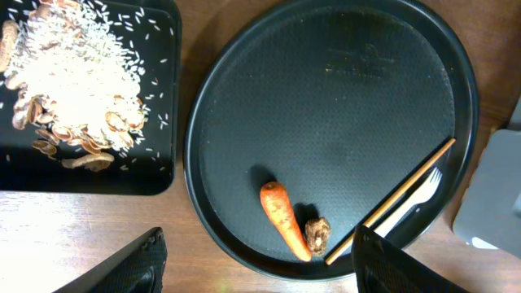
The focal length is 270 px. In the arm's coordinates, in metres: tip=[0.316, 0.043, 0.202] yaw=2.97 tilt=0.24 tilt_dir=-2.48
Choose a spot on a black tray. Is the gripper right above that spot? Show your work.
Black tray: pixel (337, 97)
Going straight down, the gripper lands at: (230, 125)
Gap right in the image ≈ 0.123 m
Gap up in the image ≈ 0.030 m
Image right, in the arm's axes = (cos(yaw), sin(yaw)) = (cos(2.97), sin(2.97)) = (-0.985, 0.171)
Image up, in the arm's axes = (-sin(yaw), cos(yaw)) = (-0.171, -0.985)
Move = gap right × image right + gap up × image up = 0.123 × (-0.985, 0.171) + 0.030 × (-0.171, -0.985) = (-0.126, -0.009) m
Target = tip + move = (0.316, 0.043) + (-0.126, -0.009) = (0.190, 0.034) m
Distance to move = √((-0.126)² + (-0.009)²) = 0.126 m
Lined up (within 0.02 m)? 0.126 ≥ 0.02, so no
